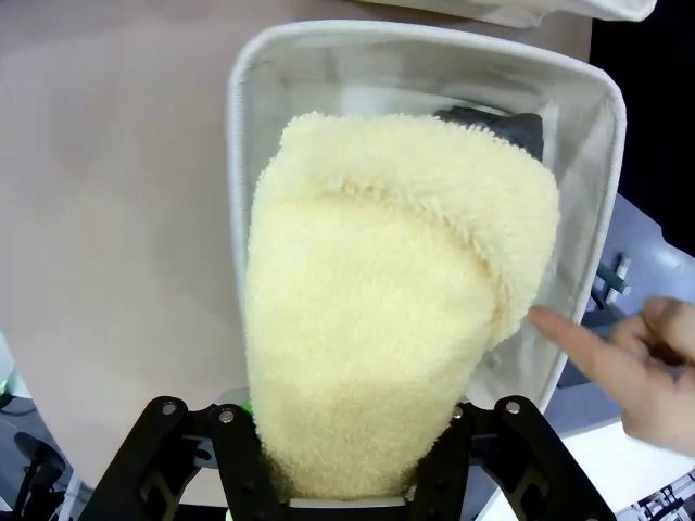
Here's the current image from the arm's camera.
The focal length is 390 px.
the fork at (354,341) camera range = No fork in view
pixel of the yellow towel = (391,315)
